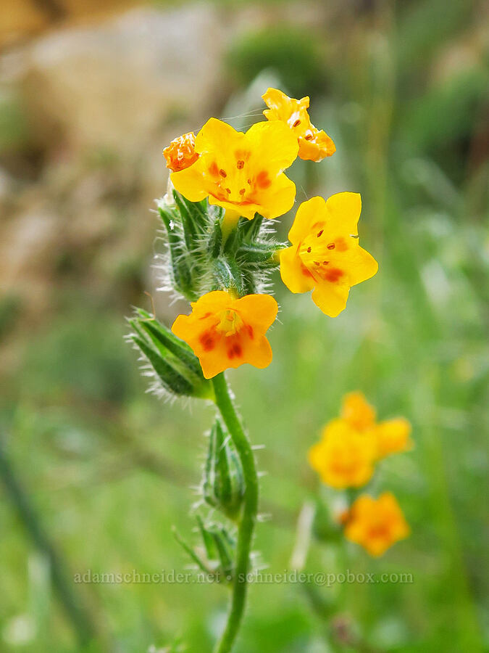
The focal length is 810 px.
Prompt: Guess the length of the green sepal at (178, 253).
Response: 1.1 centimetres

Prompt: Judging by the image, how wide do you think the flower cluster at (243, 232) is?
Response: 2.3 centimetres

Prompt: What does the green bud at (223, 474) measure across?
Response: 0.4 centimetres

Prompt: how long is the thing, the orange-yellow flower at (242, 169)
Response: 1.2 centimetres

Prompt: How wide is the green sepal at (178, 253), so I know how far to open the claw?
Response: 0.2 centimetres

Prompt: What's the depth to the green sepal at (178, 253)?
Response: 9.1 centimetres

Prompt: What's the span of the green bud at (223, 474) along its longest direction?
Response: 1.1 centimetres

